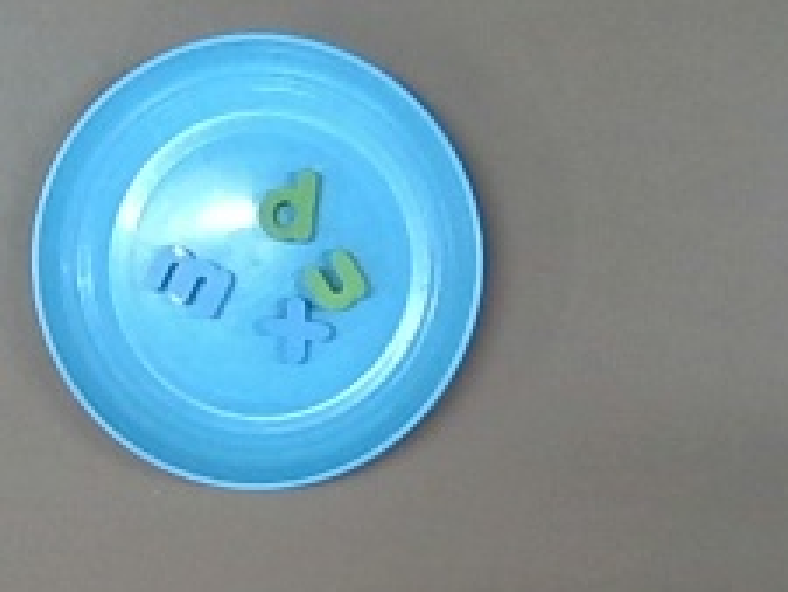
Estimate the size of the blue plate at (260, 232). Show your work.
Real size ≈ 19.8 cm
Edge pixels: (257, 36), (257, 488)
Size in the image = 488 - 36 = 452 px
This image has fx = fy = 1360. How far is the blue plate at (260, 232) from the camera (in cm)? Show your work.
Distance from the camera = focal length × real size / size in the image = 1360 × 19.8 / 452 = 59.6 cm
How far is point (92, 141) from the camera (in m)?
0.600
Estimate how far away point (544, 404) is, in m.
0.620
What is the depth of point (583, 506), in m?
0.625
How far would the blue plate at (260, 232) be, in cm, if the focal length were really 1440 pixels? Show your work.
Distance from the camera = focal length × real size / size in the image = 1440 × 19.8 / 452 = 63.1 cm
